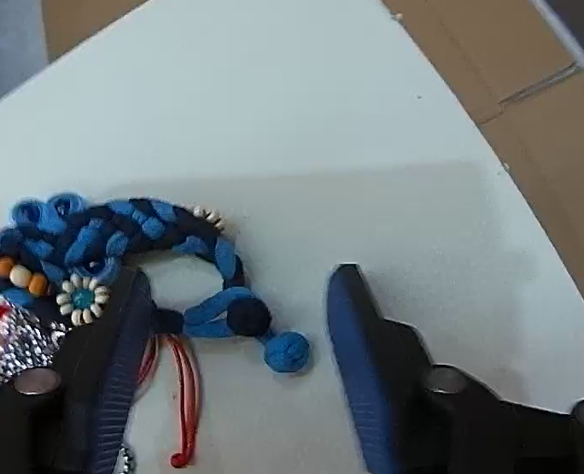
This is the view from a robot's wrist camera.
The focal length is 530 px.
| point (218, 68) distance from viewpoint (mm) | 154 |
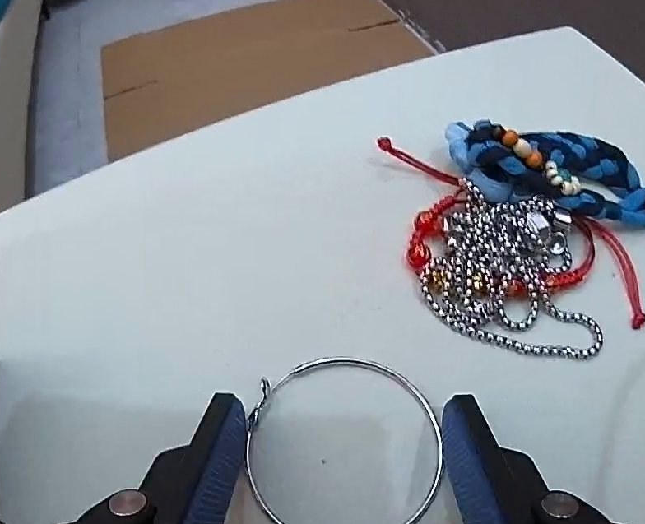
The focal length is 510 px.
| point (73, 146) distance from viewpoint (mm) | 859 |
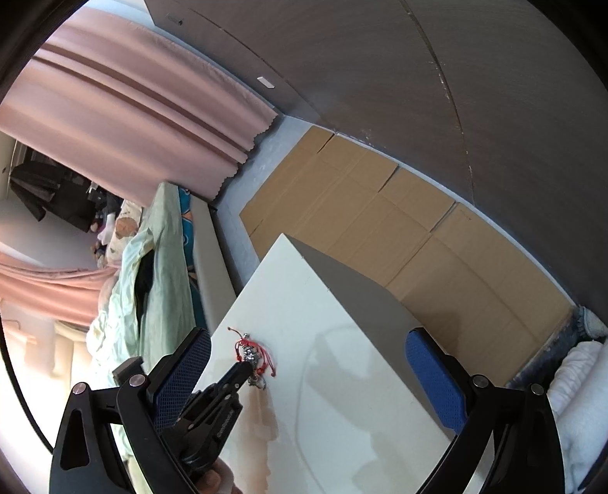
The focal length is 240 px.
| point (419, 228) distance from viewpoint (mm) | 637 |
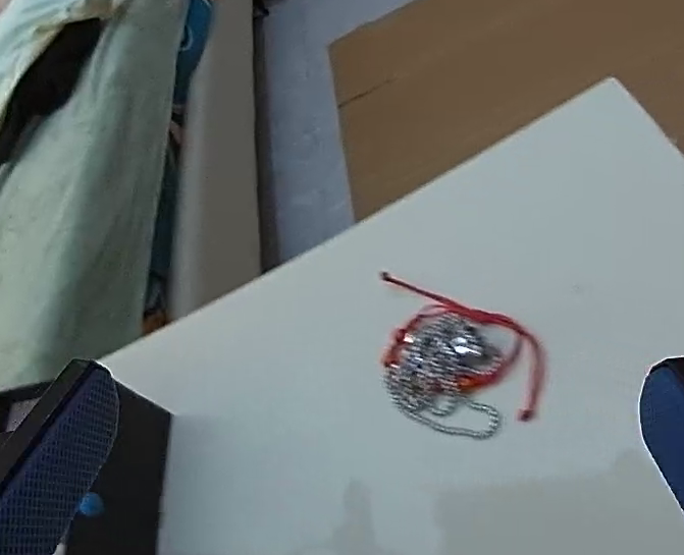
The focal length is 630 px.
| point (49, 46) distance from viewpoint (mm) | 751 |
